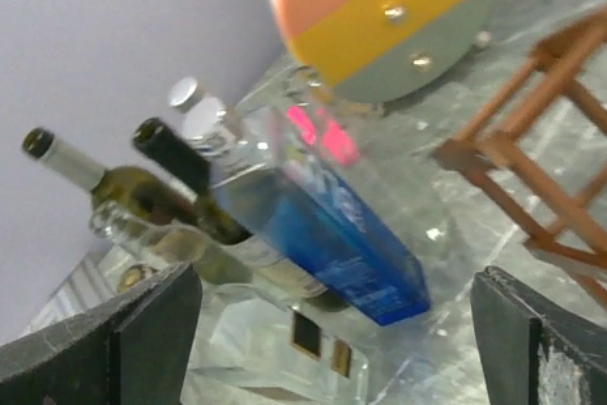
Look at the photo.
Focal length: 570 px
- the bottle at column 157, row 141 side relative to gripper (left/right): Left.
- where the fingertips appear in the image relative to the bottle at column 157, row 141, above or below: Below.
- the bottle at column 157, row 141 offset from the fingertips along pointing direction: 22 cm.
